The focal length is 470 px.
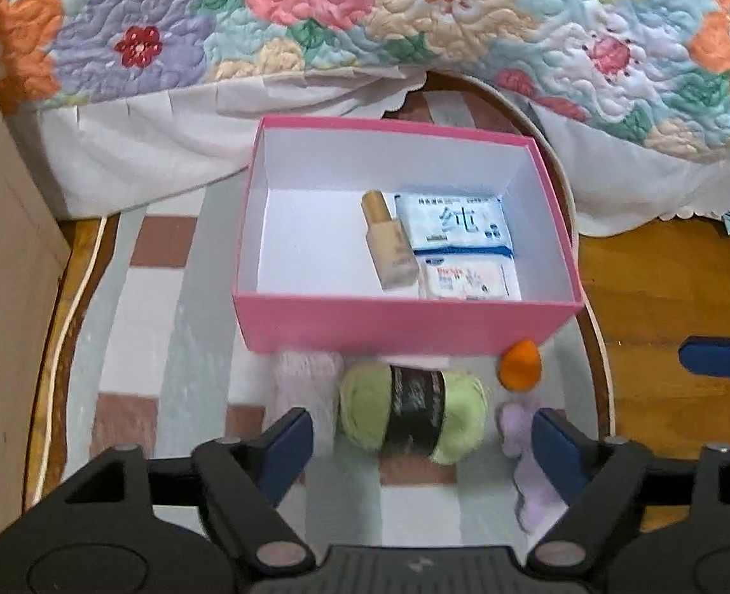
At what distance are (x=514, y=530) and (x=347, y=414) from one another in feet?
0.599

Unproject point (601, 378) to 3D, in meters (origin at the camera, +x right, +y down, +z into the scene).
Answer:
(0.247, 0.086, 0.453)

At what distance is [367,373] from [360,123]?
0.241 metres

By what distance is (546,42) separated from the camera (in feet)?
1.203

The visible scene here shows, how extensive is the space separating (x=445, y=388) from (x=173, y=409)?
9.26 inches

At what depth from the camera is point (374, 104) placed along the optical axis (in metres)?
0.531

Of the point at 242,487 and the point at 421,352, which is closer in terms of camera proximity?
the point at 242,487

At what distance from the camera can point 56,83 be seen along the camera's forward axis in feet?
1.144

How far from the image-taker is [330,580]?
57 millimetres

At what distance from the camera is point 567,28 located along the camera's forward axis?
13.71 inches

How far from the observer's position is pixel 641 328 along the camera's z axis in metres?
0.497

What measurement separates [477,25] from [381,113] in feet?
0.561

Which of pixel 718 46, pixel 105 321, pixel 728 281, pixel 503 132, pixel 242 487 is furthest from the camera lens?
pixel 728 281

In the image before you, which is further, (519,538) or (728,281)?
(728,281)

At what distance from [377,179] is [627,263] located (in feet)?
1.096

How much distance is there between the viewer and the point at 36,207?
14.75 inches

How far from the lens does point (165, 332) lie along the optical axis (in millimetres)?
425

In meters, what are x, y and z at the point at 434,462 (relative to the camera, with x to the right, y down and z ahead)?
(0.058, 0.143, 0.393)

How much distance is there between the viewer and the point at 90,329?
0.415 meters

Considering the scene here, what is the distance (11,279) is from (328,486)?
1.100 feet

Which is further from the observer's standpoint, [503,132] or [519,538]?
[503,132]

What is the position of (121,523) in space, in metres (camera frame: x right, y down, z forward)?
(-0.041, 0.036, 0.065)

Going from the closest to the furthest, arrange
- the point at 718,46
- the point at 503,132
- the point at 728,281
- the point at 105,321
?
1. the point at 718,46
2. the point at 105,321
3. the point at 503,132
4. the point at 728,281
